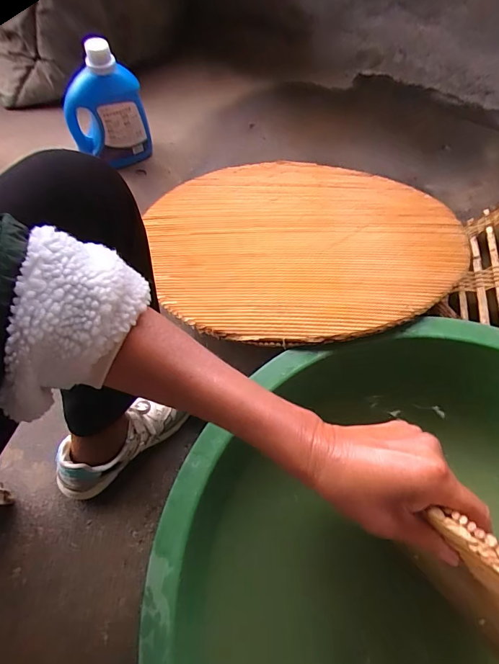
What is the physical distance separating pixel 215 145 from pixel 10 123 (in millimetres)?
599

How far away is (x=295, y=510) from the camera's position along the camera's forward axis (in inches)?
26.18

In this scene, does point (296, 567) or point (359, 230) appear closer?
point (296, 567)

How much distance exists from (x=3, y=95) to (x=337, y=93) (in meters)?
1.039

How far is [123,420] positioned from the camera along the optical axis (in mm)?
626

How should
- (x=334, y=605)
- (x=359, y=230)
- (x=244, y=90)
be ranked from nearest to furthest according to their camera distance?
(x=334, y=605), (x=359, y=230), (x=244, y=90)

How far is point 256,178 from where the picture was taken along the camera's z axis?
998 mm

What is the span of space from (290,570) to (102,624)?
28.9 centimetres

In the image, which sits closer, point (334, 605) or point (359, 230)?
point (334, 605)

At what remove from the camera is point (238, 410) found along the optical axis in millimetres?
283

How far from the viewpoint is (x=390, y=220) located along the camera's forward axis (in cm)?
82.9

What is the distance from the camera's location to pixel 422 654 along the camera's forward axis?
580 millimetres

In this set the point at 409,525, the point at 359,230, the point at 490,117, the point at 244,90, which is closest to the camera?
the point at 409,525

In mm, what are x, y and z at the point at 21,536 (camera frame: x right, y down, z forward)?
(-356, 320, 639)

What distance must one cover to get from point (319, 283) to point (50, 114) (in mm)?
1051

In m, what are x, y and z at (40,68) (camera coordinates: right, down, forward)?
(-0.595, -0.751, 1.164)

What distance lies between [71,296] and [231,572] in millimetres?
594

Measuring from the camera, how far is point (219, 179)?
1.006 m

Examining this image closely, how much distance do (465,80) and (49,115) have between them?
1222 mm

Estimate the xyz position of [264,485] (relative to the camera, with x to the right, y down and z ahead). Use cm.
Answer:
(2.4, 25.1, 66.9)

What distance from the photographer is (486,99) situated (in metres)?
1.141

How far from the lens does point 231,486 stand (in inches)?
26.68
